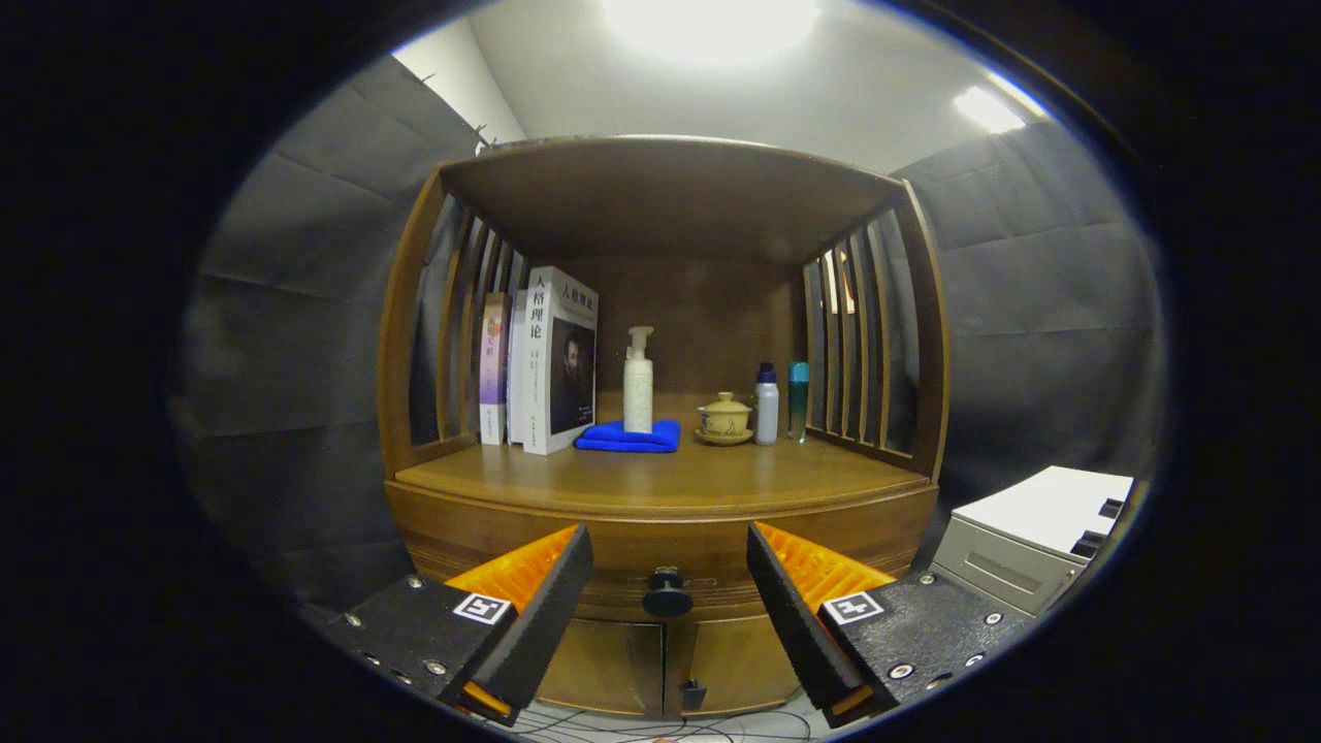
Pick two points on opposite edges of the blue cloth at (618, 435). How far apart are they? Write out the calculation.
Physical span: about 13.2 cm
Edges: (581, 435), (679, 435)
Span in pixels = 679 - 581 = 98 px
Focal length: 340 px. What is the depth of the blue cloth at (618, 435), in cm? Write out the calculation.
Depth = focal length * physical span / span in pixels = 340 * 13.2 / 98 = 45.8 cm
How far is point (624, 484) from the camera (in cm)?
29.7
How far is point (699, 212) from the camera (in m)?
0.404
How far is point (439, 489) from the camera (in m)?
0.230
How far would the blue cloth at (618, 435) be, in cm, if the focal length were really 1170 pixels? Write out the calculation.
Depth = focal length * physical span / span in pixels = 1170 * 13.2 / 98 = 157.6 cm
